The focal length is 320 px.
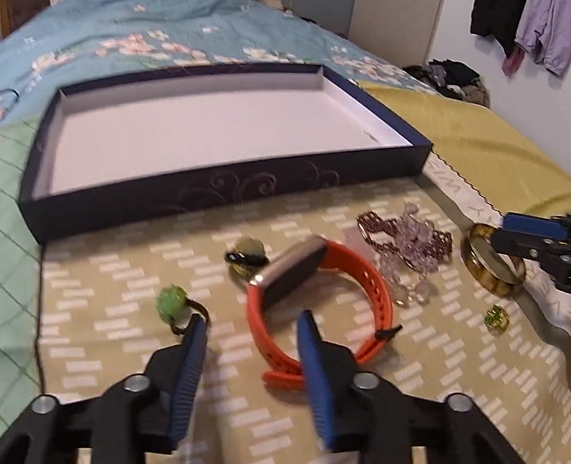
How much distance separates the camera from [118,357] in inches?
4.55

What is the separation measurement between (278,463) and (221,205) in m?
0.14

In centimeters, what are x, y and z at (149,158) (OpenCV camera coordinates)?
(-9.8, -5.4, 21.5)

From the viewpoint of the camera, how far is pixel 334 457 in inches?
4.08

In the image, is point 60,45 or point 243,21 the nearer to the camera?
point 60,45

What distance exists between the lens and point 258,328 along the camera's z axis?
0.402 feet

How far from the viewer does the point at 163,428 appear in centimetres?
5.9

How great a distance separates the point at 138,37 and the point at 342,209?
78.8 cm

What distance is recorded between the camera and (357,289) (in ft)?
0.55

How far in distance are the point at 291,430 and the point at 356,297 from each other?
77 millimetres

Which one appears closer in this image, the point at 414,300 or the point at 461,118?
the point at 414,300

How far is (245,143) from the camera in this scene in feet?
0.81

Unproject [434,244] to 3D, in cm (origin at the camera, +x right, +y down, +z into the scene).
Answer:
(10.1, 0.8, 20.1)

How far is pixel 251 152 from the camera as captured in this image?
0.24 m

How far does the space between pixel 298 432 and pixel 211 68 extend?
0.33m

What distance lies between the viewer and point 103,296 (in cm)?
13.5

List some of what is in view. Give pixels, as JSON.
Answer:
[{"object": "green bead ring", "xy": [171, 302]}, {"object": "small green-stone ring", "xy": [496, 318]}, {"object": "orange watch band", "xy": [372, 289]}]

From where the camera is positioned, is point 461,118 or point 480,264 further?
point 461,118
